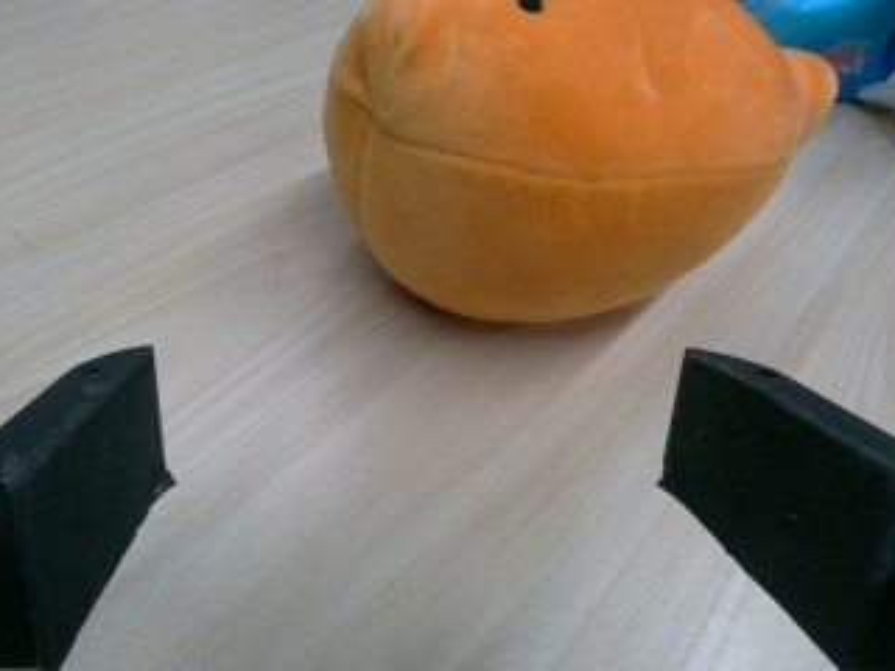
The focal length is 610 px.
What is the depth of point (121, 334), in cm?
20.1
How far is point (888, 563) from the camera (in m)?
0.06
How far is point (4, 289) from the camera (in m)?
0.21
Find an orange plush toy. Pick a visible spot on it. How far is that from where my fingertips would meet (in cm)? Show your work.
Where the fingertips would meet: at (412, 376), depth: about 11.4 cm
Orange plush toy: at (563, 135), depth: about 14.0 cm
Forward = object depth - fingertip depth = 14.0 - 11.4 = 2.6 cm
Right of the fingertips: about 3.7 cm
Down from the fingertips: about -5.4 cm
Straight-line distance = sqrt(forward^2 + right^2 + down^2) = sqrt(2.6^2 + 3.7^2 + (-5.4)^2) = 7.0 cm
